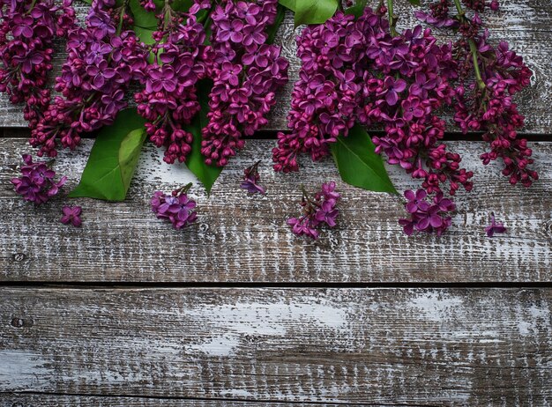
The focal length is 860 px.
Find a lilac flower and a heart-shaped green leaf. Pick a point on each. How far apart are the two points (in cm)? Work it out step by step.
Lilac flower: pixel (376, 99), depth: about 59.2 cm
Heart-shaped green leaf: pixel (196, 145), depth: about 60.0 cm
Difference in the image plane: about 13.0 cm
Depth difference = 60.0 - 59.2 = 0.8 cm
Distance = sqrt(difference in the image plane^2 + depth difference^2) = sqrt(13.0^2 + 0.8^2) = 13.0 cm
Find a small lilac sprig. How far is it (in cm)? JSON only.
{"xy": [427, 212], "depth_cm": 59.5}
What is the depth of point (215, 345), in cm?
61.3
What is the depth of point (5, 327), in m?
0.618
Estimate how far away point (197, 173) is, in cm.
59.9
